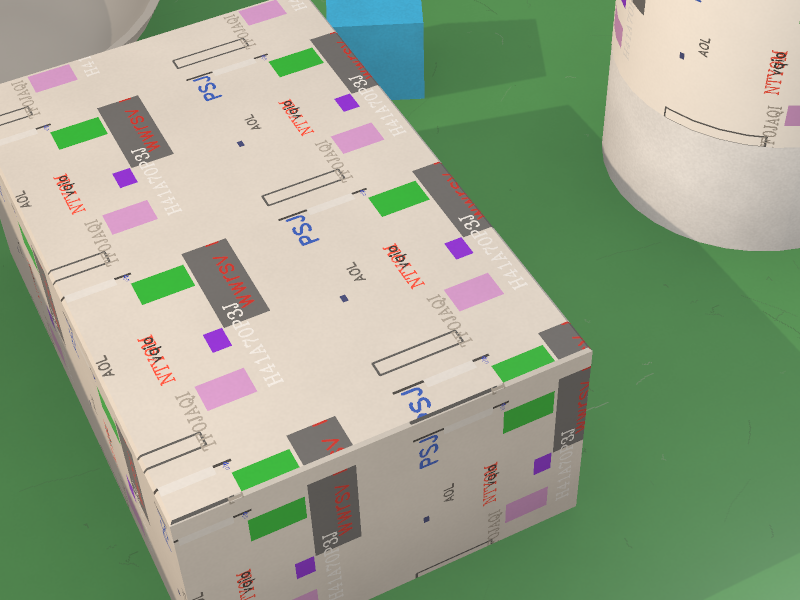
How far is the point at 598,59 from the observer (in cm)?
49.4

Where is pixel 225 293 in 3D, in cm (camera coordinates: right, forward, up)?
(-4.0, 34.0, 0.2)

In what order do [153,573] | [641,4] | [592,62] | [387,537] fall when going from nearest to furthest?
[387,537], [153,573], [641,4], [592,62]

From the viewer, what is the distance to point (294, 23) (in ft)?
1.348

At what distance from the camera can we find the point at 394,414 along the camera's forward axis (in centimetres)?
31.4

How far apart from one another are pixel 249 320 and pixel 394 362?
0.036 m

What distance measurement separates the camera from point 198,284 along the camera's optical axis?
342mm

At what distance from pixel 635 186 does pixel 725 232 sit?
1.20 inches

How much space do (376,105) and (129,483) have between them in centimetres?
11.7

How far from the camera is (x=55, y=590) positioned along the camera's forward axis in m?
0.357

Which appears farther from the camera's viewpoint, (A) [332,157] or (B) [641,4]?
(B) [641,4]

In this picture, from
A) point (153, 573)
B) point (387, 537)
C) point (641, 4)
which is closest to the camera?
point (387, 537)

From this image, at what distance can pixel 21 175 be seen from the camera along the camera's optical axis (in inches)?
14.57

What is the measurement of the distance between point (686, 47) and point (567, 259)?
0.073 metres

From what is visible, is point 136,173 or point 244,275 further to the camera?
point 136,173

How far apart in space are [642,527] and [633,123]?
0.407 feet

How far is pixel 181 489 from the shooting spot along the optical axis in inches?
11.90

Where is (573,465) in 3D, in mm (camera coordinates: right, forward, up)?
(42, 356, -40)

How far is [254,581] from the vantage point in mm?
324

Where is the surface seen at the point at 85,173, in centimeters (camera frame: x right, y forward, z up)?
(-7.9, 37.0, 3.2)

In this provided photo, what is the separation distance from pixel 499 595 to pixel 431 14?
0.235m

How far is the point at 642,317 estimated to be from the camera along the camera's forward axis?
414mm

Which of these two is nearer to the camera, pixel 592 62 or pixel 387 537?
pixel 387 537
